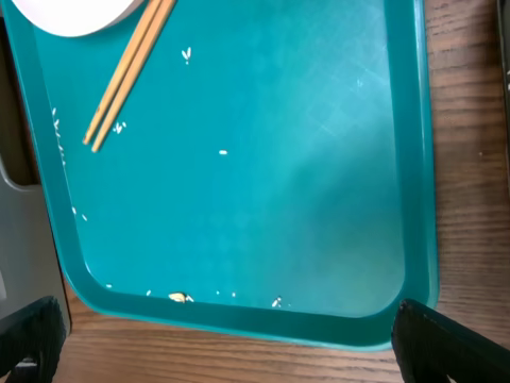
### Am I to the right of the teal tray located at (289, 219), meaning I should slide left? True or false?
False

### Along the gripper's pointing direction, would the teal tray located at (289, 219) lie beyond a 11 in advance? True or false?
False

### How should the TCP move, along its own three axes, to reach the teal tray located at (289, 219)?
Right 1.6 in; down 1.5 in; forward 4.9 in

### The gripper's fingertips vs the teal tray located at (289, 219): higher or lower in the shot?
Lower

